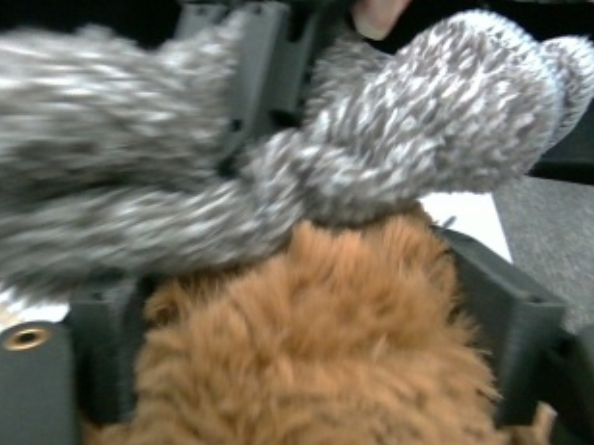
Input: Taking depth into account, what's the distance between the spot at (556,353) and the spot at (556,386)? Measure in cm. Tell me briefly.
Output: 0.5 cm or so.
Input: Distance of the spot at (567,199) from the lens? Measure in cm. Answer in a sentence.
Output: I'd estimate 113.7 cm.
Input: I need the depth offset of the spot at (556,353) relative to the spot at (51,422), please. Measure in cm. Tell me briefly.
Output: by 2.6 cm
Input: Between the spot at (492,239) and the spot at (373,347), what's the distance? Measure in cm. Tell me briefly.
Output: approx 29.7 cm
Input: For the spot at (373,347) and the spot at (492,239), which is farther from the camera? Tell me briefly.
Output: The spot at (492,239), I'd say.
Input: How far away from the viewer does the spot at (475,388) sit? Measure in cm. Tell me briefly.
Output: 7.3 cm from the camera.
Input: distance camera the spot at (556,386)
Measure in cm. Tell me briefly.
Output: Maybe 7.2 cm.
